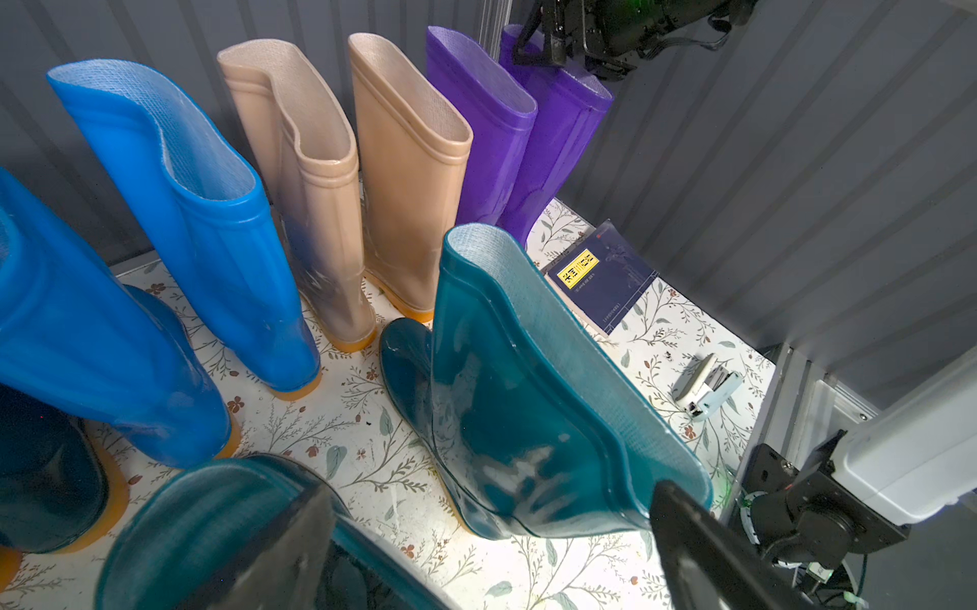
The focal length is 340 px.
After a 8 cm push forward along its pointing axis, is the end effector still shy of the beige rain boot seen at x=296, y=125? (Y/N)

Y

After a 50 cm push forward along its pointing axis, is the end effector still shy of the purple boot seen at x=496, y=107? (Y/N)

N

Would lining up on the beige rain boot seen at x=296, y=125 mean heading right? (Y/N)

N

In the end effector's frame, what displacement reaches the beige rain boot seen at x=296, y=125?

left by 13.5 cm, up by 8.4 cm and forward by 20.6 cm

